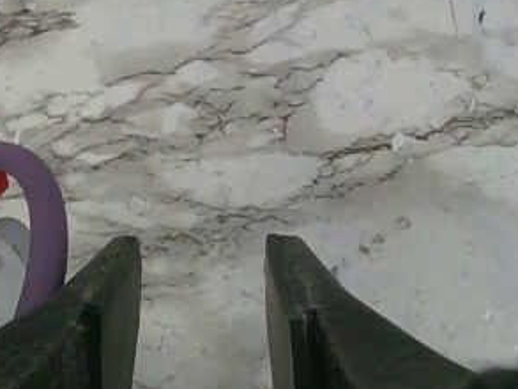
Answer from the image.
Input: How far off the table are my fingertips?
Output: ~14.5 centimeters
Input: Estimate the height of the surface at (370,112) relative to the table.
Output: ~0.0 centimeters
